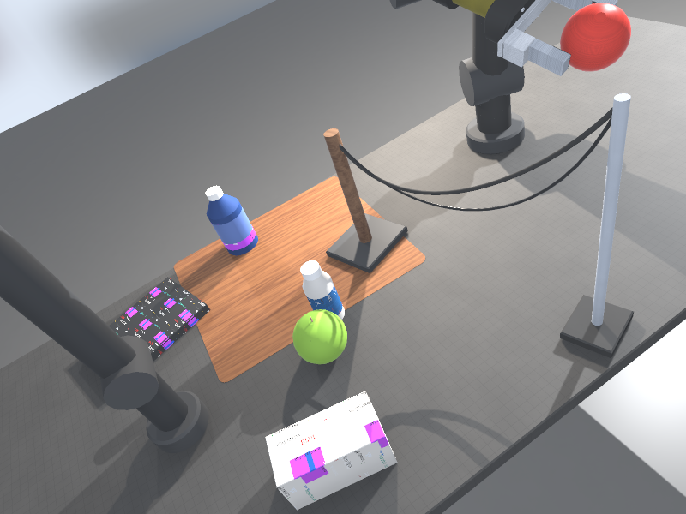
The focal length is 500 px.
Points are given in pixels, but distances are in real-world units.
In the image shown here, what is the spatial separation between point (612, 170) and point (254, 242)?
68.6 centimetres

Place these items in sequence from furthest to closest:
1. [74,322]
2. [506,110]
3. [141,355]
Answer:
[506,110] → [141,355] → [74,322]

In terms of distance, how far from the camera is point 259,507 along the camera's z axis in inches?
25.23

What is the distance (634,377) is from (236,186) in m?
2.04

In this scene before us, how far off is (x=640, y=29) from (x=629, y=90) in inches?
11.15

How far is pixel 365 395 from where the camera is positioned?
63.0 cm

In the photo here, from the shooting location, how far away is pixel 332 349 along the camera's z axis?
2.388 feet

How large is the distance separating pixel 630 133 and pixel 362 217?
0.54 metres

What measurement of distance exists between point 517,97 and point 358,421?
34.31 inches

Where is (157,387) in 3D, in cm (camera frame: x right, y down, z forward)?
(-23.9, 16.8, 64.9)

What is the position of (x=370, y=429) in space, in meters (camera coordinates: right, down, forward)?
(0.032, 0.204, 0.596)

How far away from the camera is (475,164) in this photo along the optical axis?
1.02m

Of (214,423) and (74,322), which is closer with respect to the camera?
(74,322)

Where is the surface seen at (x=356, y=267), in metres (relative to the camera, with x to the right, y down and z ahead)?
(0.024, 0.019, 0.896)

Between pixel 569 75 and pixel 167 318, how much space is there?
1019mm

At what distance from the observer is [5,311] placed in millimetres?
2476

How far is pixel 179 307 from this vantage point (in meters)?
0.93

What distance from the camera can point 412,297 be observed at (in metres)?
0.82

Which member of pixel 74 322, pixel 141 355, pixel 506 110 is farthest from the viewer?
pixel 506 110

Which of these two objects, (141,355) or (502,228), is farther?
(502,228)

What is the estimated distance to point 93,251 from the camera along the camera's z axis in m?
2.65

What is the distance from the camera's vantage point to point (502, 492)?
4.251 feet

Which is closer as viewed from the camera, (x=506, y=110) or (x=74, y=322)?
(x=74, y=322)
